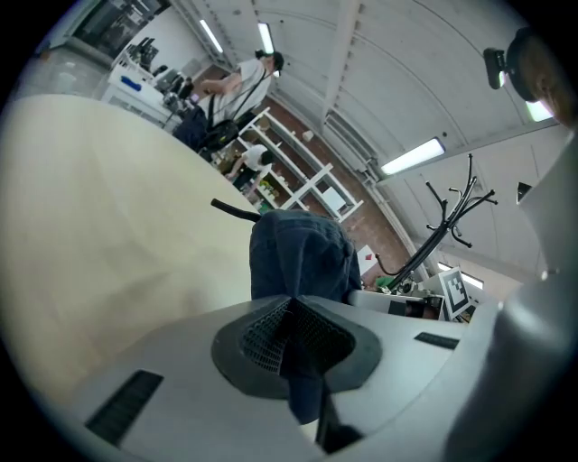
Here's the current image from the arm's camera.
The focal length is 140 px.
3D dist the spot at x=343, y=335 to the spot at x=394, y=137: 2785 millimeters.
3D dist the spot at x=370, y=207 to the spot at x=381, y=186: 593 millimeters.
the spot at x=208, y=207 distance from lens: 356 millimeters.
sensor-to-spot at x=229, y=312 distance: 82 millimeters.
